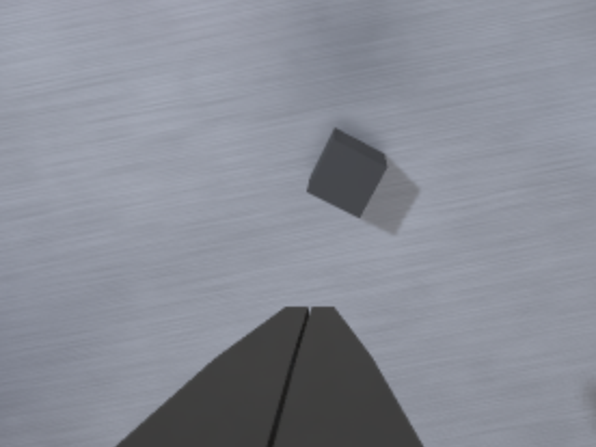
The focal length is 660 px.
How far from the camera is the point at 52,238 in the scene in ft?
1.308

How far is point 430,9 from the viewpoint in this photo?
0.340 meters

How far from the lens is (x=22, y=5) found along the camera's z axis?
358mm

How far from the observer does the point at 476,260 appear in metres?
0.382

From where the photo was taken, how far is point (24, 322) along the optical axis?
1.371ft

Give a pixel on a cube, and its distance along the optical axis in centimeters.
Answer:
[346,173], 34.0 centimeters
